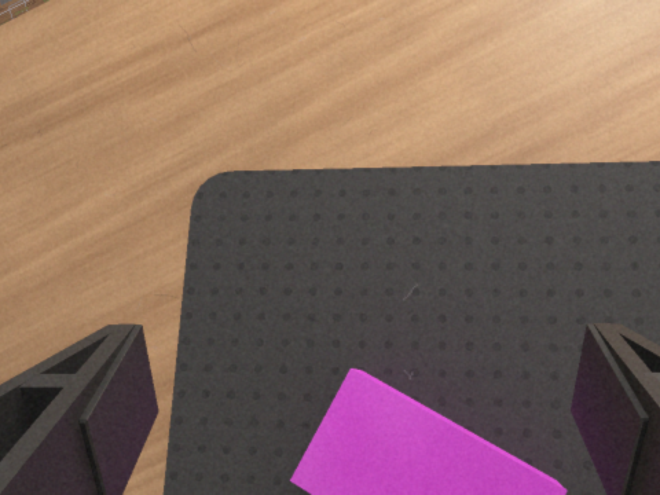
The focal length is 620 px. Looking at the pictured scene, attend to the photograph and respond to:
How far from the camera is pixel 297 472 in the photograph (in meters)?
0.180

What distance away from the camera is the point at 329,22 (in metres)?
0.237

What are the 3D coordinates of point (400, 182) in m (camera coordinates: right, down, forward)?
(0.025, -0.023, 0.216)

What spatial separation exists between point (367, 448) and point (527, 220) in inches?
3.58

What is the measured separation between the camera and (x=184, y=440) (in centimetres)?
21.1

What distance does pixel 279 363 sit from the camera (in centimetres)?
21.0

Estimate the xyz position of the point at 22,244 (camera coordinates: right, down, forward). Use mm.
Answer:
(-115, -1, 242)

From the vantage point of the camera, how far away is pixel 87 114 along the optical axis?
249mm

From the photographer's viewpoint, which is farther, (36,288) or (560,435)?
(36,288)

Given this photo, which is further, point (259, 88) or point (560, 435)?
point (259, 88)

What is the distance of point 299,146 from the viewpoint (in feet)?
0.747

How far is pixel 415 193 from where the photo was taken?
8.43 inches

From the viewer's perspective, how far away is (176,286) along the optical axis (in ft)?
0.738

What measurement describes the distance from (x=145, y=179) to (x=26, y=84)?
0.228 feet

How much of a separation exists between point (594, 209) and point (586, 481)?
3.39 inches

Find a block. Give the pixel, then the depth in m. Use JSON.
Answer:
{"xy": [406, 451], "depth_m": 0.175}

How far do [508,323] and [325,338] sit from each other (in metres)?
0.061
